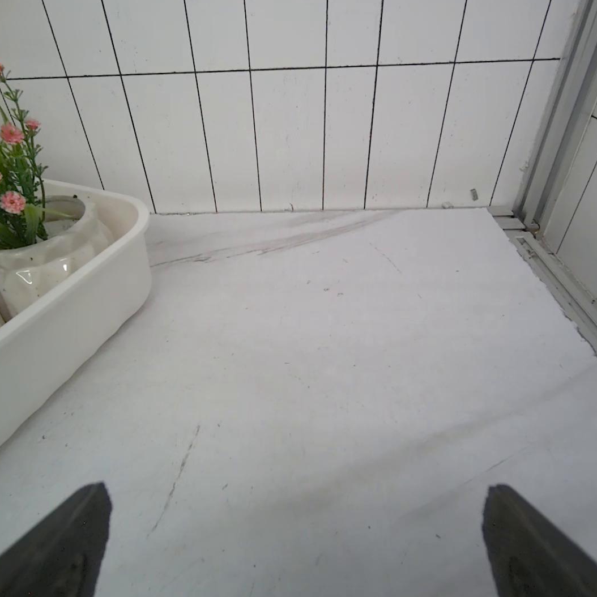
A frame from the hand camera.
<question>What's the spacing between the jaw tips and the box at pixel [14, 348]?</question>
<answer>about 177 millimetres</answer>
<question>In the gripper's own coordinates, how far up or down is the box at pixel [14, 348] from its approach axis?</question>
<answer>down: 25 millimetres</answer>
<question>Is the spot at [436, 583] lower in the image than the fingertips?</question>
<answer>yes</answer>
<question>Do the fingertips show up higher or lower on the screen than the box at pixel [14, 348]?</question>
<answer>lower</answer>
